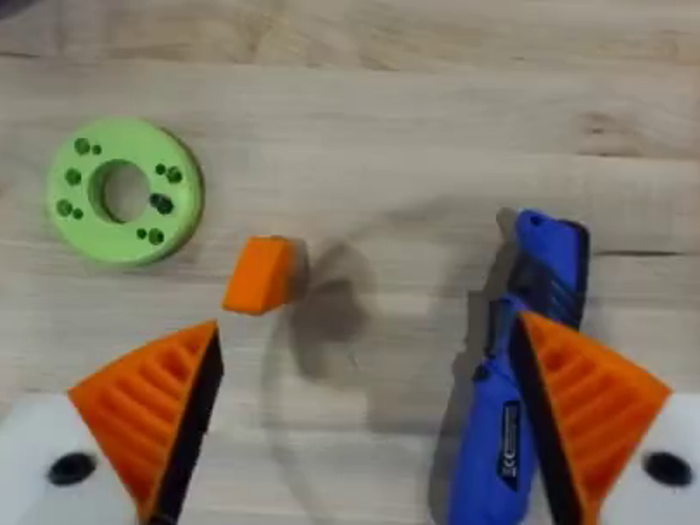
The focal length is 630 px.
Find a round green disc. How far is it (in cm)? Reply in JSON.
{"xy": [114, 144], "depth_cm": 37.5}
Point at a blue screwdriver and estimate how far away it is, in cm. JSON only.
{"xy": [545, 290], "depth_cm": 35.7}
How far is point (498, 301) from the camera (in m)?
0.373
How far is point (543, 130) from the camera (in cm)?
38.9
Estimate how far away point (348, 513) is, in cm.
40.5
